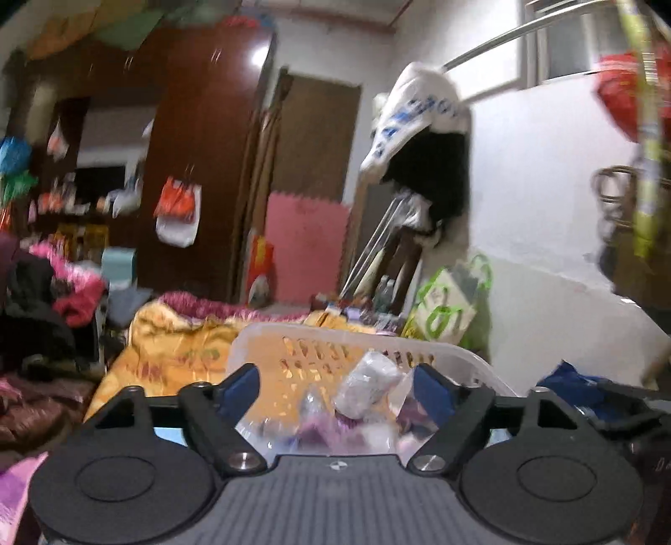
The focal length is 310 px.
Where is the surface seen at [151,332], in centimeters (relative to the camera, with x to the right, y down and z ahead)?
(-64.8, 11.9, 95.5)

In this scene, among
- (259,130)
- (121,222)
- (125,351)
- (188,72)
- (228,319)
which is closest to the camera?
(125,351)

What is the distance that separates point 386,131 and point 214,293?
1.742 metres

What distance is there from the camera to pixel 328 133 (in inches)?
99.00

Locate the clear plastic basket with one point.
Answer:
[461, 356]

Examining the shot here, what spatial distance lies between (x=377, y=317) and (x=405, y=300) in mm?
206

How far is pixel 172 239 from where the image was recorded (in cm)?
201.9

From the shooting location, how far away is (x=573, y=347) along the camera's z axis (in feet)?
2.175

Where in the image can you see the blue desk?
(168, 434)

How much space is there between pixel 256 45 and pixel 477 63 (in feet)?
5.287

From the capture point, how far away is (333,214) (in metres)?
2.670

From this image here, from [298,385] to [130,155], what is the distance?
290.2cm

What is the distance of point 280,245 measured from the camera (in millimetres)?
2624

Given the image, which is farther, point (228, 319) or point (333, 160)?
point (333, 160)

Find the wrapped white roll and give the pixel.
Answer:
[367, 390]

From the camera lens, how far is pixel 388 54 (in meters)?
2.329

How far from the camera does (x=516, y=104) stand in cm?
88.4

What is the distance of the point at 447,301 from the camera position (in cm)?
101.7

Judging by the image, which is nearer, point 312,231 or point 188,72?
point 188,72

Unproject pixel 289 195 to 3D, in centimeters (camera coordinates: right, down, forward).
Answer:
(-40.1, -87.9, 256.2)
